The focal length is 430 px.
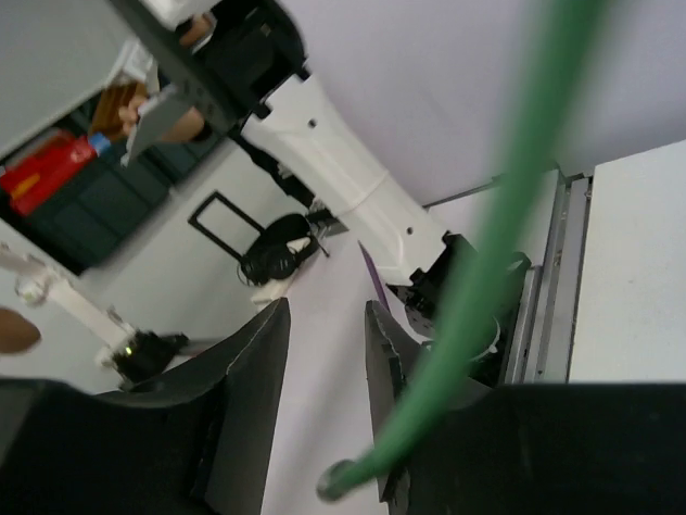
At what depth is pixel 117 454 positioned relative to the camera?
0.142 ft

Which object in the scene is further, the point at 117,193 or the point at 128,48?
the point at 128,48

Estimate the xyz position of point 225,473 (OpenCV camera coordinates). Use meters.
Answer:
(-0.020, 0.036, 0.070)

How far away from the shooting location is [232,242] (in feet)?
7.943

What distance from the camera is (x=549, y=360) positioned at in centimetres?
41.5

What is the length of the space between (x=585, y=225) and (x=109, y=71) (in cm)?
273.1

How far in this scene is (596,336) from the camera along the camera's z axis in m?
0.391

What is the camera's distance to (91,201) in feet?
6.528

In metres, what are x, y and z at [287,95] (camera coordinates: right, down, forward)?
(-0.042, -0.122, 0.320)

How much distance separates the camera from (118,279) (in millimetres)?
2081

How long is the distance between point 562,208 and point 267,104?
42.5 centimetres

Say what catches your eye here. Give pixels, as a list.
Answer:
- blurred cable (507, 214)

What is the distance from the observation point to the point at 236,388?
76 millimetres

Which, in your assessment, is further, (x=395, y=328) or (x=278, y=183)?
(x=278, y=183)

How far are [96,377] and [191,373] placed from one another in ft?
7.310

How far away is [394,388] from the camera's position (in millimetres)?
75

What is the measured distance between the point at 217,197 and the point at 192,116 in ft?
2.606

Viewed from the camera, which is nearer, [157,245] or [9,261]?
[9,261]
